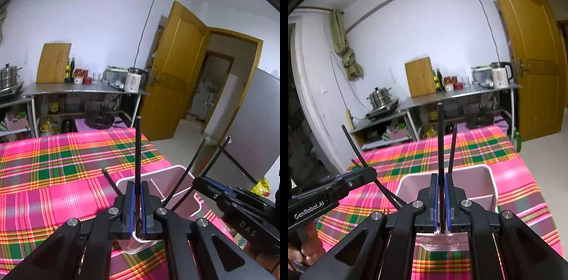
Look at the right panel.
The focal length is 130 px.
Relative to the camera, the point at [471, 125] sits at a depth of 1302 mm.
Along the camera's viewing axis, the pale pink plastic bin seen at [492, 178] is 164 mm out.
The point at [509, 100] is at a depth of 1199 mm.
A straight line from the point at [471, 125] to the pale pink plastic bin seen at [492, 178] would be 1210 mm long.
The point at [430, 63] has a depth from the camera of 1310 mm.
